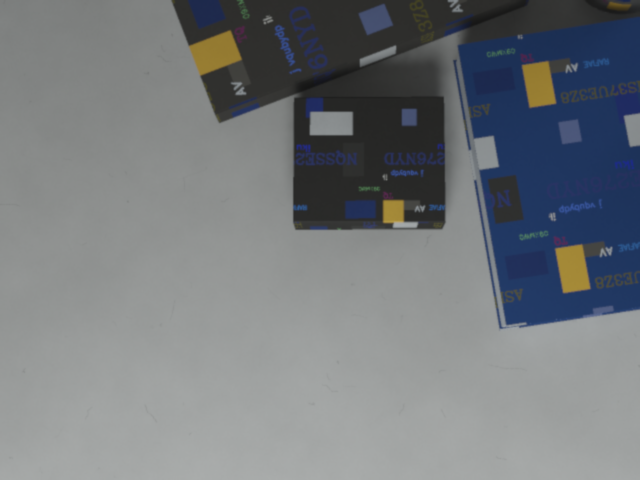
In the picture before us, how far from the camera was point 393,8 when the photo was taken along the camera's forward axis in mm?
701

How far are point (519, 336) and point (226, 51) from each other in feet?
0.812

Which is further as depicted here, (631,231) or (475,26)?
(475,26)

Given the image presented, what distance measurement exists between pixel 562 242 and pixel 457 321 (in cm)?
8.0

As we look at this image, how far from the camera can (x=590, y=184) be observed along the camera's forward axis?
67.2cm

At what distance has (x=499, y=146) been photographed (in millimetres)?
677

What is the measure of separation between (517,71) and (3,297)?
1.116ft

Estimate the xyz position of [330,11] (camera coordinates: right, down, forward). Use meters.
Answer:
(0.006, -0.139, 0.702)

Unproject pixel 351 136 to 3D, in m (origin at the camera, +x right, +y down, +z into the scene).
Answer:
(0.019, -0.061, 0.684)

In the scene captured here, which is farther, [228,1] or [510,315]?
[228,1]

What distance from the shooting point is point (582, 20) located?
0.720m

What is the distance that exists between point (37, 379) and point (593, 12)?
41.1 centimetres

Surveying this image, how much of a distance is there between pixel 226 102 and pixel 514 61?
0.571 feet

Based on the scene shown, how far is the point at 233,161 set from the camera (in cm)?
71.4

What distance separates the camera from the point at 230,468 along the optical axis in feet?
2.253

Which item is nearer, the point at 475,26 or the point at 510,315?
the point at 510,315

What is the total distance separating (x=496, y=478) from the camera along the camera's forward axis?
68.1 centimetres

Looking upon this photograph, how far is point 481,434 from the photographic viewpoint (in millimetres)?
685

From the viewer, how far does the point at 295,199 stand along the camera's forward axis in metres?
0.679

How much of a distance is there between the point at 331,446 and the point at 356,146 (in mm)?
179

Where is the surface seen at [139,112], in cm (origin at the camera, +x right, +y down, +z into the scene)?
(-11.3, -8.0, 72.0)
